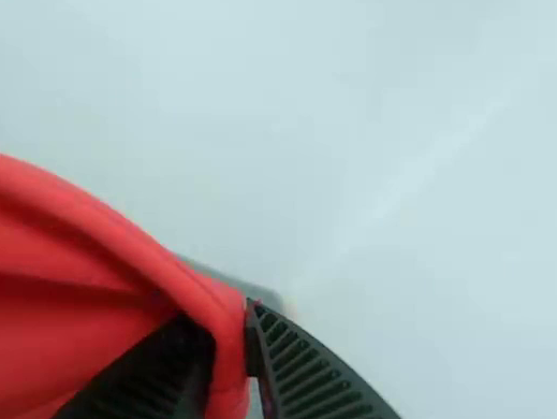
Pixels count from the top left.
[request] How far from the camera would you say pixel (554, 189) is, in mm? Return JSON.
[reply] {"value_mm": 519}
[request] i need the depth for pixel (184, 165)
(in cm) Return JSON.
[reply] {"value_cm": 54.1}
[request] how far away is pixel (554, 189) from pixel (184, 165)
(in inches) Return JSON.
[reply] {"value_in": 15.7}
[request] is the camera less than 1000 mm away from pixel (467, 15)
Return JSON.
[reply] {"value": true}
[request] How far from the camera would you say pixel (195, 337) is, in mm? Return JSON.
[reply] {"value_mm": 117}
